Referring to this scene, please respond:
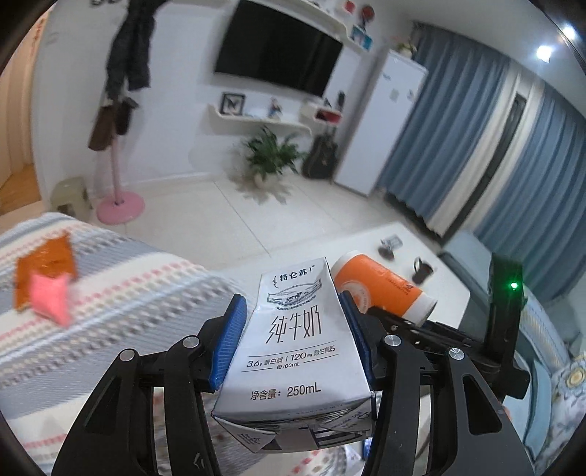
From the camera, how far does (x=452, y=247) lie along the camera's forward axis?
4.416 feet

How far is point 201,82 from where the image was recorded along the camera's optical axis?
117.0 cm

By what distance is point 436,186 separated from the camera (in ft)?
6.655

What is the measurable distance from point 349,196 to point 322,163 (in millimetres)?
457

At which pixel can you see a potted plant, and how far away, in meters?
[271,154], 1.624 meters

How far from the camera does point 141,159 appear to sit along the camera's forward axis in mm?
1274

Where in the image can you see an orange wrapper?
[47, 264]

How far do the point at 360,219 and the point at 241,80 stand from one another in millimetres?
1608

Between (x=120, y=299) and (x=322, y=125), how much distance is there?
2.362 meters

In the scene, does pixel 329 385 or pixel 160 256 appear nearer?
pixel 329 385

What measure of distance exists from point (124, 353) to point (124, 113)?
1354 mm

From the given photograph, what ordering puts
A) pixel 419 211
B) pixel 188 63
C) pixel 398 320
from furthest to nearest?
pixel 419 211
pixel 188 63
pixel 398 320

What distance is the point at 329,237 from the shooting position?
170.3 cm

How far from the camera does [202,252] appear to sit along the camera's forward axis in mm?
1203

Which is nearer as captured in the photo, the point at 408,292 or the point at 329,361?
the point at 329,361

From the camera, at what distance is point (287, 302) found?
118 millimetres

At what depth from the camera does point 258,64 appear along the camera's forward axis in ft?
4.085

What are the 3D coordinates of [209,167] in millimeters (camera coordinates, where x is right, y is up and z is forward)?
(-689, 616, 1710)

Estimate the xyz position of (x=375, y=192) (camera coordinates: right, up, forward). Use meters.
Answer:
(1.049, 0.634, 2.694)

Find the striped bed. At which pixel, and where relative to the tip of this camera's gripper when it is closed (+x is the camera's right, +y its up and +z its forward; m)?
[110,311], offset (-0.176, -0.032, 0.026)
